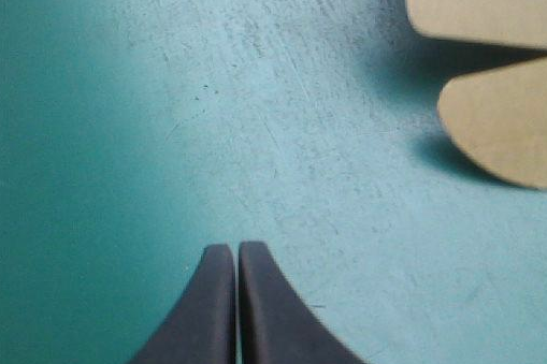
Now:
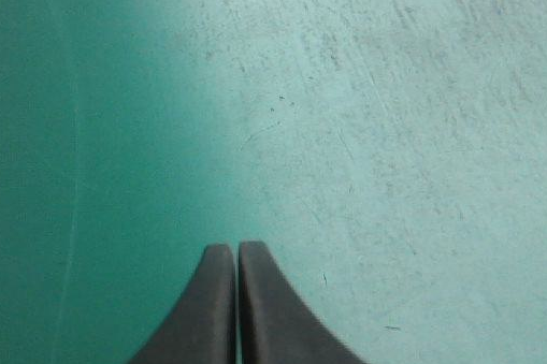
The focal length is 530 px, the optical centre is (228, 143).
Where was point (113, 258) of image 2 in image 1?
[35, 257]
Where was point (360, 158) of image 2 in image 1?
[284, 143]
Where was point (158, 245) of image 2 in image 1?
[83, 241]
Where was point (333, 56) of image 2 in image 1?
[256, 43]
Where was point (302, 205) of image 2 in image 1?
[229, 192]
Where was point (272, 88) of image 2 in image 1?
[196, 77]
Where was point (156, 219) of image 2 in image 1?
[80, 215]
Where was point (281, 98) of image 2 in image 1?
[205, 86]
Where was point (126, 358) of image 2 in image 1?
[52, 359]
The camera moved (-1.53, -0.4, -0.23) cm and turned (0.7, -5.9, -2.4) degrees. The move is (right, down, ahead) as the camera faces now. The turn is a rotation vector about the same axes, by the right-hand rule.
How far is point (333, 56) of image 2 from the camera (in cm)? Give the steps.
In image 1: (256, 43)
Lens distortion: small
With the camera's turn undone = (256, 43) rotated by (-0.7, 5.9, 2.4) degrees = (315, 51)
Shift in x = 315 - 333 = -18 px
Pixels from centre = 315 - 228 = 87 px
Depth = (focal length * move right - pixels from centre * move ahead) / shift = (530 * (-1.53) - 87 * (-0.23)) / (-18) = (-810.9 - (-20.01)) / (-18) = -790.89 / (-18) = 43.9 cm
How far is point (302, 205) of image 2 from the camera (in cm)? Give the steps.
In image 1: (229, 192)
Lens distortion: small
With the camera's turn undone = (229, 192) rotated by (-0.7, 5.9, 2.4) degrees = (282, 200)
Shift in x = 282 - 302 = -20 px
Pixels from centre = 282 - 228 = 54 px
Depth = (focal length * move right - pixels from centre * move ahead) / shift = (530 * (-1.53) - 54 * (-0.23)) / (-20) = (-810.9 - (-12.42)) / (-20) = -798.48 / (-20) = 39.9 cm
